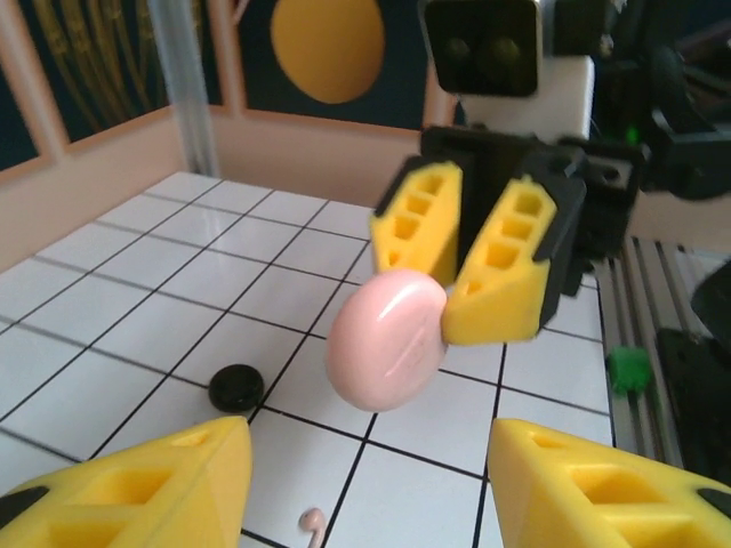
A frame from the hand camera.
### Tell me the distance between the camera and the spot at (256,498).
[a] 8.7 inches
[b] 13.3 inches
b

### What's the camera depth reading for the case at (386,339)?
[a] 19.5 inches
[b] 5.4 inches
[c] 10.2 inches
b

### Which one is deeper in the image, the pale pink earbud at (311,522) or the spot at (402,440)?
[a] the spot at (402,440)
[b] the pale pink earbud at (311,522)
a

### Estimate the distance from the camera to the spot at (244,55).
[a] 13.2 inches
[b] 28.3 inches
b

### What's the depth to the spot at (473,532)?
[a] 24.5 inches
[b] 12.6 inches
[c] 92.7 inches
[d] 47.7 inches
b

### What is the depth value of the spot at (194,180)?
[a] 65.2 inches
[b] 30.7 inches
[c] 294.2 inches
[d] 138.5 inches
b

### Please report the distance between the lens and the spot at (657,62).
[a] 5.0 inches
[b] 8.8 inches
b

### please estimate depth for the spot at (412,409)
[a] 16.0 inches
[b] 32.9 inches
a

